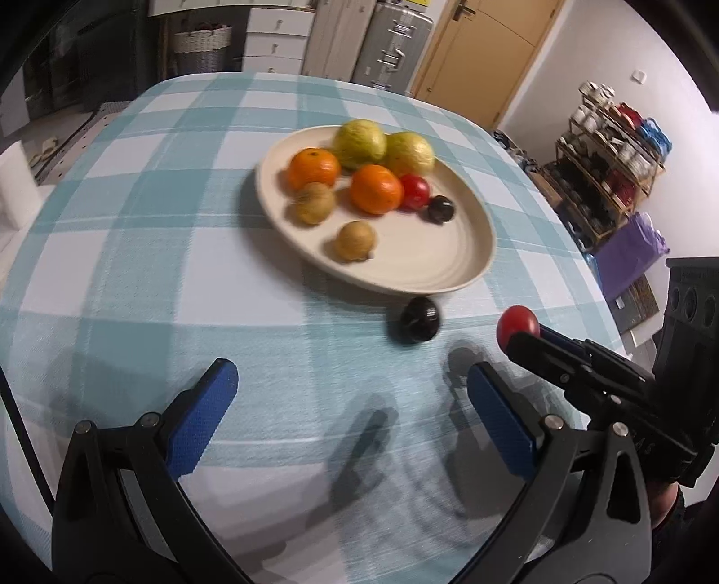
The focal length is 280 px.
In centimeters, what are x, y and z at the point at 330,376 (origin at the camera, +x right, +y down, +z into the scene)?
(-1.1, 5.0, 14.0)

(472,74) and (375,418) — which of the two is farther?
(472,74)

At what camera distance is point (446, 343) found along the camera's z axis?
0.17 meters

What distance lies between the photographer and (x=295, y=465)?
11.0 cm

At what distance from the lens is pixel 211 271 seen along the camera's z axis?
0.15m

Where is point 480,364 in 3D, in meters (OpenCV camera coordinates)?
(0.054, 0.035, 0.104)

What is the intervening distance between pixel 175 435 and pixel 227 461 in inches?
2.26

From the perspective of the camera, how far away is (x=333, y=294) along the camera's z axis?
0.17 m

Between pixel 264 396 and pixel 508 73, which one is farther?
pixel 508 73

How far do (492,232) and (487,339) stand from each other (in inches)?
3.60

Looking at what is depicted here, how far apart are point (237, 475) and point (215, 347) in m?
0.07

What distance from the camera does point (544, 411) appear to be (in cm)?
15.9

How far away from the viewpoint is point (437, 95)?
1883 millimetres

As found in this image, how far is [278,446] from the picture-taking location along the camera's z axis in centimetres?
11.3

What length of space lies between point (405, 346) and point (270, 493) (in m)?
0.11

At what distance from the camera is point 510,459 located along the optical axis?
0.07m

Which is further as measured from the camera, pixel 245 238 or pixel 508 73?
pixel 508 73

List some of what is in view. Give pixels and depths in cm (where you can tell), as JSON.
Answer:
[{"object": "loose plum", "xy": [419, 320], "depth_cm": 15.2}, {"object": "shelf rack", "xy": [607, 148]}]
